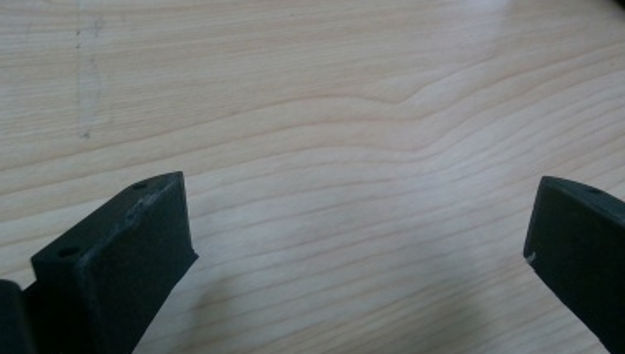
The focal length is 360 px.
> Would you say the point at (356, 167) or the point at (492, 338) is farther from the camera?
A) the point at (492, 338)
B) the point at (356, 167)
B
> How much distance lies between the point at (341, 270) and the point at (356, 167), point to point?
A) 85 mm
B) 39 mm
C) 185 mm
B
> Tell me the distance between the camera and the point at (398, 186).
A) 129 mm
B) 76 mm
A
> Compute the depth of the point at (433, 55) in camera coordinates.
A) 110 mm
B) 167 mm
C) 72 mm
B
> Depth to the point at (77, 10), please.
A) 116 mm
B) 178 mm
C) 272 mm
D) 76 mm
B
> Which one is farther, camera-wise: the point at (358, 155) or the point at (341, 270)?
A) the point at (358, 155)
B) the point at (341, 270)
A
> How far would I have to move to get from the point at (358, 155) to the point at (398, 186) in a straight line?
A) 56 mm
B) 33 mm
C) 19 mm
C
